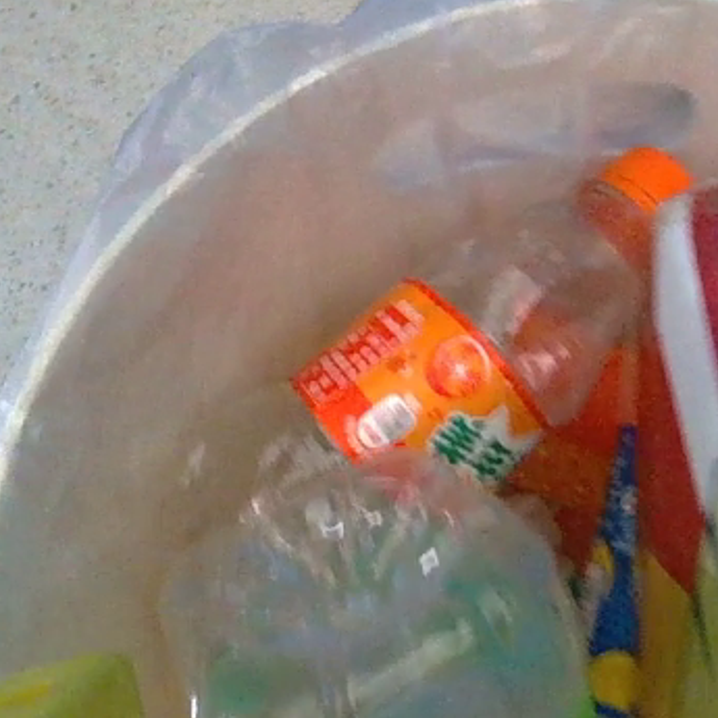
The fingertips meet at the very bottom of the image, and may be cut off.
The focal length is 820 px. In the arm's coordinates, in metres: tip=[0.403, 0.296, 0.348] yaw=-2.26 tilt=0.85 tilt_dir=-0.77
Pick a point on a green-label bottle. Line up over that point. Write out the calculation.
Green-label bottle: at (377, 642)
Where the gripper would land: (412, 707)
Gap right in the picture: about -0.008 m
Gap up in the picture: about 0.015 m
Picture right, in the arm's axes = (cos(yaw), sin(yaw)) = (cos(-2.26), sin(-2.26)) = (-0.636, -0.772)
Picture up, in the arm's axes = (-sin(yaw), cos(yaw)) = (0.772, -0.636)
Move = gap right * picture right + gap up * picture up = -0.008 * (-0.636, -0.772) + 0.015 * (0.772, -0.636) = (0.017, -0.003) m
Target = tip + move = (0.403, 0.296) + (0.017, -0.003) = (0.420, 0.293) m
Length of the move = sqrt(0.017^2 + (-0.003)^2) = 0.017 m
Lined up to begin with (within 0.02 m)? 0.017 < 0.02, so yes
